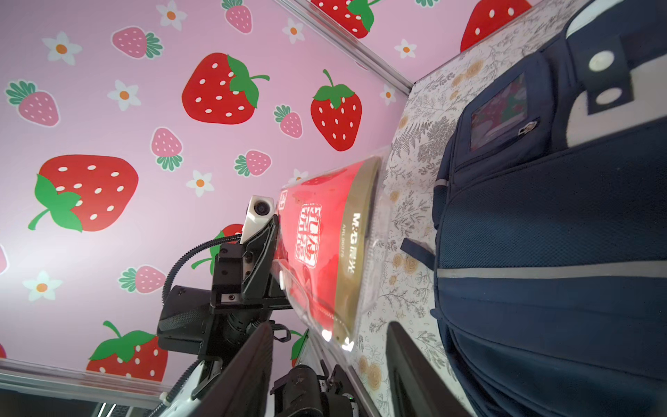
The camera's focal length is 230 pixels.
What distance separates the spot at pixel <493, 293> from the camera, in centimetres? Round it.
20 centimetres
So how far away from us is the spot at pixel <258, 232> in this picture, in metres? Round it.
0.25 metres
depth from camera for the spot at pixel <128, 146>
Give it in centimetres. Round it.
55 centimetres
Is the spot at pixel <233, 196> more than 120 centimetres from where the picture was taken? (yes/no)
no
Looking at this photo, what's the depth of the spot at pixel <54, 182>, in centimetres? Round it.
51 centimetres
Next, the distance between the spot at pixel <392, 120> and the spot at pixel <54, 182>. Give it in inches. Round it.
35 inches
